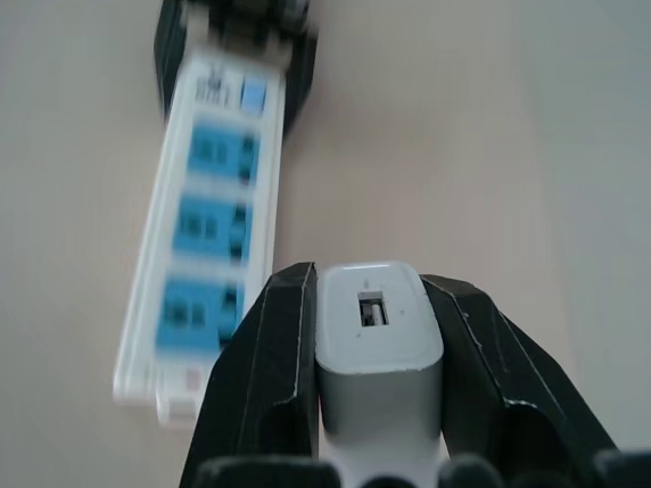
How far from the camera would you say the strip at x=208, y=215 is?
21.1cm
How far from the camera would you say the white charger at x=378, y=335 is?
7.8cm
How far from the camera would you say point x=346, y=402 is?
7.4cm
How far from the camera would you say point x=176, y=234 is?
20.1cm
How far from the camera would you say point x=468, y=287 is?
8.4cm
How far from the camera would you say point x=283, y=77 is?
26.7cm
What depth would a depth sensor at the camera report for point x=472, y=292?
7.9cm
